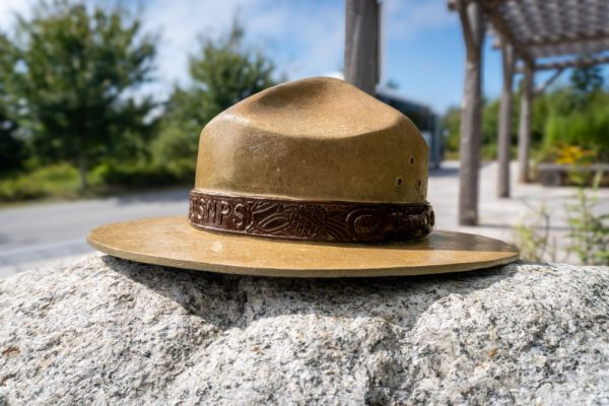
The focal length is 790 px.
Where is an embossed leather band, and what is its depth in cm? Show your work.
Position in the image: (311, 218)
Opposite edges: (189, 212), (432, 224)
Span in pixels = √((432 − 189)² + (224 − 212)²) = 243 px
Actual span ≈ 20.9 cm
Distance from the camera = focal length × actual span / span in pixels = 790 × 20.9 / 243 = 67.9 cm
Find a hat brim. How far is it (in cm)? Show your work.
Position in the image: (294, 253)
Opposite edges: (87, 241), (514, 259)
Span in pixels = √((514 − 87)² + (259 − 241)²) = 427 px
Actual span ≈ 35.1 cm
Distance from the camera = focal length × actual span / span in pixels = 790 × 35.1 / 427 = 64.9 cm
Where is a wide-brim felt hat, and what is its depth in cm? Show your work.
Position in the image: (307, 194)
Opposite edges: (90, 233), (511, 246)
Span in pixels = √((511 − 90)² + (246 − 233)²) = 421 px
Actual span ≈ 36.2 cm
Distance from the camera = focal length × actual span / span in pixels = 790 × 36.2 / 421 = 67.9 cm
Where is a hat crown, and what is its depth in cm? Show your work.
Position in the image: (313, 147)
Opposite edges: (199, 143), (426, 151)
Span in pixels = √((426 − 199)² + (151 − 143)²) = 227 px
Actual span ≈ 19.8 cm
Distance from the camera = focal length × actual span / span in pixels = 790 × 19.8 / 227 = 68.9 cm
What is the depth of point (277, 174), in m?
0.679
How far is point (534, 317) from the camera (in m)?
0.616
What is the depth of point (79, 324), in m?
0.642
